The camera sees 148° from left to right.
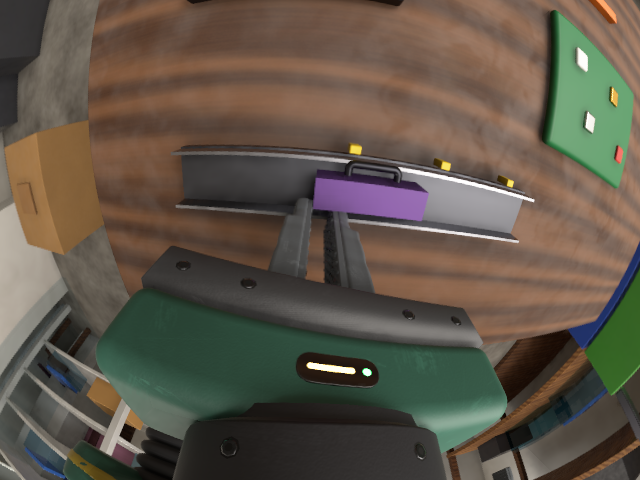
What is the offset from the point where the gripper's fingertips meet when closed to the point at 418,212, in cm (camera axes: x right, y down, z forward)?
(7.2, -0.3, -1.6)

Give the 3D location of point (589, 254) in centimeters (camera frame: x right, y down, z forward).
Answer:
(43.7, 2.4, 22.9)

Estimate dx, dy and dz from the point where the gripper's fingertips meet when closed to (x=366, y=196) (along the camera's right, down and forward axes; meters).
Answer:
(0.033, -0.012, -0.021)

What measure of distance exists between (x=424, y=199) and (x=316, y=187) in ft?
0.252

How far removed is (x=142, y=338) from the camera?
1.58 inches

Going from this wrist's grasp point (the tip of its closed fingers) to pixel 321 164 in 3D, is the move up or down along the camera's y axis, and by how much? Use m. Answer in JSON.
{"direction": "up", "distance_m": 0.040}

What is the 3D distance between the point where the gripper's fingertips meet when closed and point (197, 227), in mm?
122

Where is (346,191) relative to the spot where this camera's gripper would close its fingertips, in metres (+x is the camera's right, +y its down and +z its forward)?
(0.019, -0.015, -0.022)

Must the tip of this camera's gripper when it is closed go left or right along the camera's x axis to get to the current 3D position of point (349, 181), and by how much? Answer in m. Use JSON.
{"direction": "right", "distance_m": 0.021}

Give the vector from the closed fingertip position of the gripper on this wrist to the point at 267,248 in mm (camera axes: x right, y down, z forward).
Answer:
(-48, 25, 44)

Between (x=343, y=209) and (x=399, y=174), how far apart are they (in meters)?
0.047

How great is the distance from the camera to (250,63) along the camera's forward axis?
0.152 meters

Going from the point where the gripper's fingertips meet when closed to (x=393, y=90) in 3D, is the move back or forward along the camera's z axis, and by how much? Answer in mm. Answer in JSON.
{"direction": "back", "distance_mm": 24}

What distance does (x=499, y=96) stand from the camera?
15.2 cm

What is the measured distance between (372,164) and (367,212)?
0.110 feet

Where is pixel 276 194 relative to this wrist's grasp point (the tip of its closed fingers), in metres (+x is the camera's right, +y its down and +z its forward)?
(-0.034, -0.019, 0.009)

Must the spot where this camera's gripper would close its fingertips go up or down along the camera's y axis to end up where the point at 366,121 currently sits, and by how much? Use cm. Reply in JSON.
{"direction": "up", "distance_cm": 7.4}

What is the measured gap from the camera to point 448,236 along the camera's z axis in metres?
0.220

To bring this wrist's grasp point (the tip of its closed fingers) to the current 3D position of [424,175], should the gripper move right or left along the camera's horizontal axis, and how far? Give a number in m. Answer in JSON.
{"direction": "right", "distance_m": 0.085}

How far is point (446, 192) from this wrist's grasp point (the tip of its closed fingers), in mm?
111
